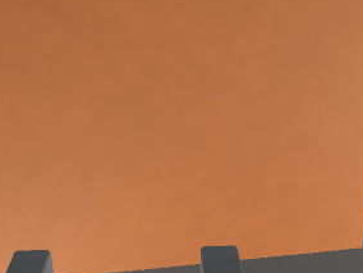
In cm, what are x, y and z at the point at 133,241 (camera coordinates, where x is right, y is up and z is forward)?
(-2.5, -5.4, 24.4)

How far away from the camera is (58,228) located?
0.236m

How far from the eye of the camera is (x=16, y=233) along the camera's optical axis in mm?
236

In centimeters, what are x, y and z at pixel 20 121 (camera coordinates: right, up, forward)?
(-7.3, 0.7, 20.8)

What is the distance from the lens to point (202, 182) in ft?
0.755

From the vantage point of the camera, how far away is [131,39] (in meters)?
0.195

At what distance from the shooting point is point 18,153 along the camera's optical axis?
21.5 centimetres

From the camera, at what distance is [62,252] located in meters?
0.244

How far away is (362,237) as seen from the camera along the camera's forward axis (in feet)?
0.830

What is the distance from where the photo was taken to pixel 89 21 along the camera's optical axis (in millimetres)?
190

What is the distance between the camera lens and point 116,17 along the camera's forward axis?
0.623ft
